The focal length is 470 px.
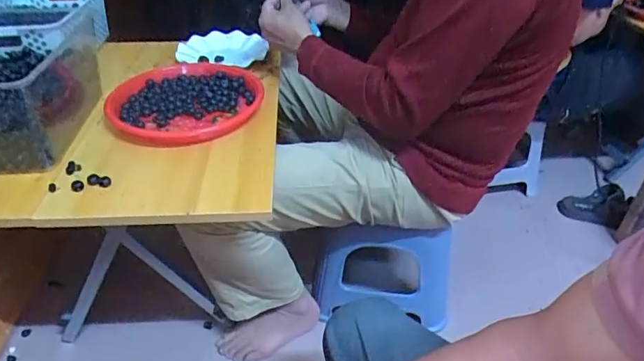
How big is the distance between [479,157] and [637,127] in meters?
1.058

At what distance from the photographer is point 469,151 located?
76.8 cm

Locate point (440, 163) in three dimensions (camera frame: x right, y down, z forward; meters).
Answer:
(0.197, -0.028, 0.777)

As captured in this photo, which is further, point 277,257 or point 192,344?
point 192,344

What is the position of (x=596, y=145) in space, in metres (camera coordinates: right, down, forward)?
(0.868, -0.112, 1.472)

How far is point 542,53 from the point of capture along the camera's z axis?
66.9 cm

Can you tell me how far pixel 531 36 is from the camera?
638mm

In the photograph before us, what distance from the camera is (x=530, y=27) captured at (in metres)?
0.628

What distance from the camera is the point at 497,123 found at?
740 millimetres

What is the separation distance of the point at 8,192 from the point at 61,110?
0.444 feet

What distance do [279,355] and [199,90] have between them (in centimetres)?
55.9

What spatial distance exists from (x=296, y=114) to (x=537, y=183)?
0.809 meters

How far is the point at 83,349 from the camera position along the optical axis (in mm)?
996

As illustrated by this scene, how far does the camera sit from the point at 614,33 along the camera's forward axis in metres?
1.250

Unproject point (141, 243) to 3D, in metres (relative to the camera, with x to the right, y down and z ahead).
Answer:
(-0.340, 0.118, 0.882)

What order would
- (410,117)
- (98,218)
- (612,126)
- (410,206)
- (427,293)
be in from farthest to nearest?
1. (612,126)
2. (427,293)
3. (410,206)
4. (410,117)
5. (98,218)

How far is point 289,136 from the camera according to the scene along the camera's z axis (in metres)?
1.140

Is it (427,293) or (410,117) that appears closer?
(410,117)

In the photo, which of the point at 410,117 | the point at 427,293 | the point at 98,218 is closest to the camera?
the point at 98,218

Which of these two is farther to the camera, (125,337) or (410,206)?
(125,337)

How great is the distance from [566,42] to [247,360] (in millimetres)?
818

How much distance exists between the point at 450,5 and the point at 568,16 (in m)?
0.170

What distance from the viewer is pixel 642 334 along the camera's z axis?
29.3 cm
